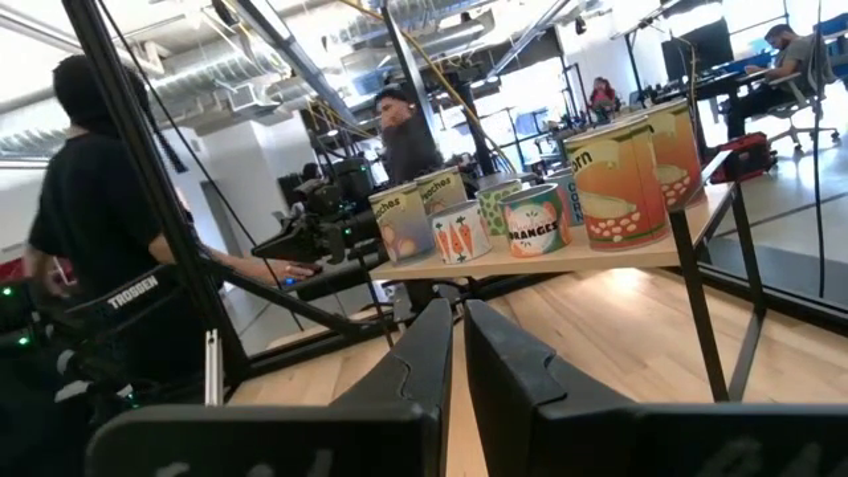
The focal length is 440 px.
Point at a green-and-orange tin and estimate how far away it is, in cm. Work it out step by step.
Position in the image: (538, 221)
Edge pixels: (506, 226), (562, 216)
Size in pixels = sqrt((562 - 506)^2 + (226 - 216)^2) = 57 px
Real size: about 5.5 cm
Distance from the camera = focal length * real size / size in pixels = 440 * 5.5 / 57 = 42.5 cm
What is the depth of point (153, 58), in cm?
410.1
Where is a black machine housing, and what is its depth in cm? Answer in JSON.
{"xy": [133, 294], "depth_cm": 83.5}
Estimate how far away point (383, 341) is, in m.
0.740
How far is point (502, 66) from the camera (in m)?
4.700
